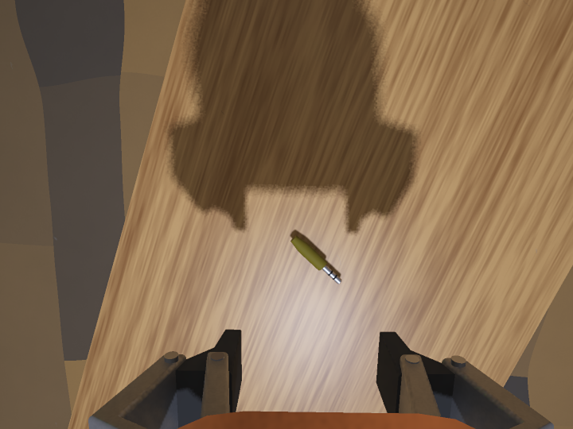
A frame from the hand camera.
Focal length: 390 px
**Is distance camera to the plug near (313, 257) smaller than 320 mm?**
Yep.

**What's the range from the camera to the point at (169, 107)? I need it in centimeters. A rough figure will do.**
20 cm.

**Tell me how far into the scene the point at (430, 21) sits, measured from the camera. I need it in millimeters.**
192 mm.

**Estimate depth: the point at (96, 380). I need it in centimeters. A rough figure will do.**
24 cm.

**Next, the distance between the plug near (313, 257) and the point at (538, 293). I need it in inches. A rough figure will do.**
5 in.

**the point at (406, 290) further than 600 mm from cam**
Nope.

